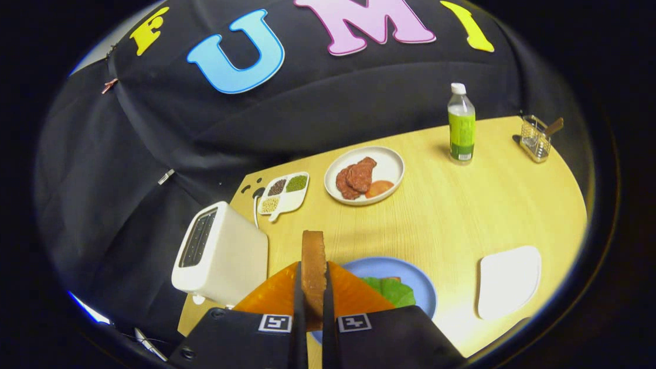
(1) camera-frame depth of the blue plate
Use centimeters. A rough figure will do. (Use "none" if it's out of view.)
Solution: 23
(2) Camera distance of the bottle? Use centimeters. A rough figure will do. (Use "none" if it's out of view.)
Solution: 31
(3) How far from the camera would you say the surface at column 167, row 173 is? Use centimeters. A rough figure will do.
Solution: 72
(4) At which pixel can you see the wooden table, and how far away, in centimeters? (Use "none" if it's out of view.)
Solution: column 463, row 217, 29 cm
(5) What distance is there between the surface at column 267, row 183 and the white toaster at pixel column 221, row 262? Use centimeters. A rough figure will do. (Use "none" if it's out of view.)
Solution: 43
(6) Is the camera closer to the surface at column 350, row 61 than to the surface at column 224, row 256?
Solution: no
